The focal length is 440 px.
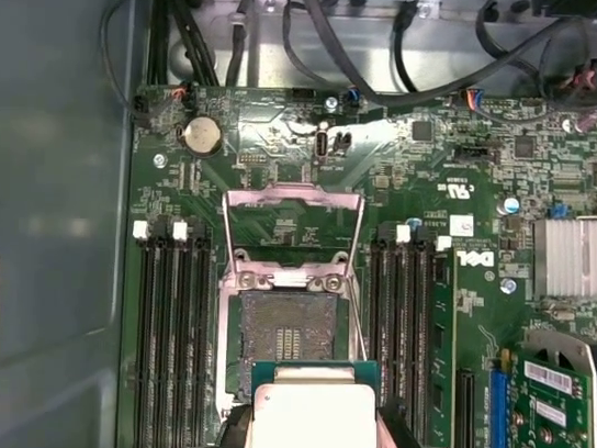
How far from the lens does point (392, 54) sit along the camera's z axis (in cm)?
26.7

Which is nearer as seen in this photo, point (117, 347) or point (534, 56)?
point (117, 347)

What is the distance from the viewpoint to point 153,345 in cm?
23.0

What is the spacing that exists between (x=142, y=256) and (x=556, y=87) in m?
0.25

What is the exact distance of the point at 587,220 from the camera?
0.24 m

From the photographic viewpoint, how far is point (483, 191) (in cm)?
24.6

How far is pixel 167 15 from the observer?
26.7cm

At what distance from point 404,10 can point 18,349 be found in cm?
26.2

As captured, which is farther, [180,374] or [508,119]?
[508,119]

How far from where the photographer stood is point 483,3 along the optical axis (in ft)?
0.88

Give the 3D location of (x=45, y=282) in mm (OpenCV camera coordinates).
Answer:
(-96, 22, 162)

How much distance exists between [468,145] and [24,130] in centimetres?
21.6

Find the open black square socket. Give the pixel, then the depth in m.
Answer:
(289, 328), 0.233 m

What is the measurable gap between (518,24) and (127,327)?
0.959 feet

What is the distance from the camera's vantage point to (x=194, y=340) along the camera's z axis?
23.0cm

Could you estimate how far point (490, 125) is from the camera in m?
0.25

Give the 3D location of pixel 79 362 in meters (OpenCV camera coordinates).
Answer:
(-0.099, 0.063, 0.191)

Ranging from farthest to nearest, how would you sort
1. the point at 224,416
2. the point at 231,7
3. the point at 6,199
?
the point at 231,7 > the point at 224,416 > the point at 6,199
